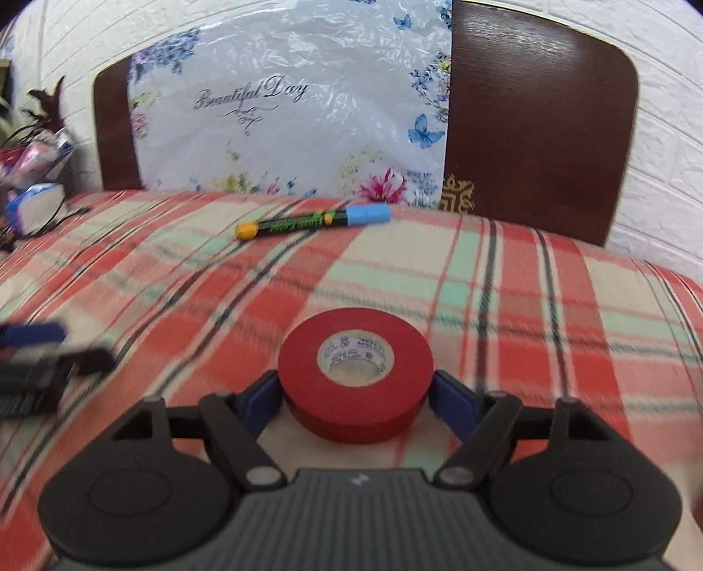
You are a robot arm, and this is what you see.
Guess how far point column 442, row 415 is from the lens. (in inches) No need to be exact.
Roughly 5 in.

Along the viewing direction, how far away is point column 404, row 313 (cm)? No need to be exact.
Roughly 19 cm.

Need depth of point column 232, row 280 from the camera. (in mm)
Roughly 209 mm.

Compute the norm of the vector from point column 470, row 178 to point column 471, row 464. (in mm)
Roughly 305 mm.

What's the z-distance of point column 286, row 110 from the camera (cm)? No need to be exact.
Roughly 31 cm.

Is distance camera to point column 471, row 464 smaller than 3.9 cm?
No.

